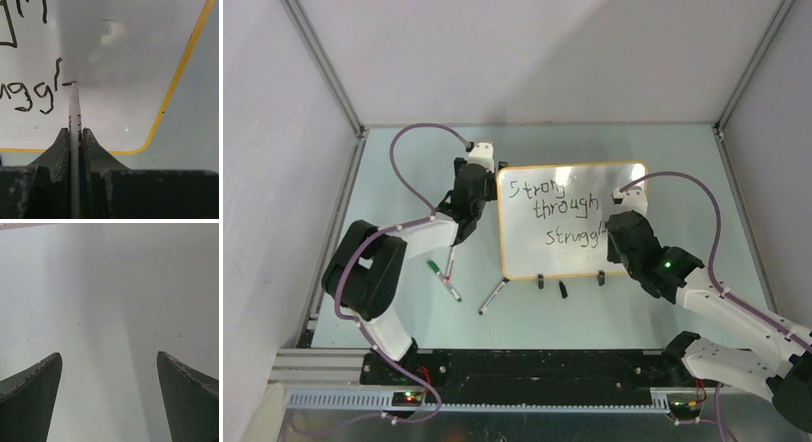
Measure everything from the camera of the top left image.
Please determine whether the point at [100, 56] is closer to the camera than the point at [101, 153]. (Y/N)
N

Depth to the point at [88, 110], please.
About 8.0 inches

What's the depth of the point at [158, 198] in this frame?
About 1.3 inches

Is the point at [110, 146] nearer the camera than the point at [115, 40], or is it the reverse?
The point at [115, 40]

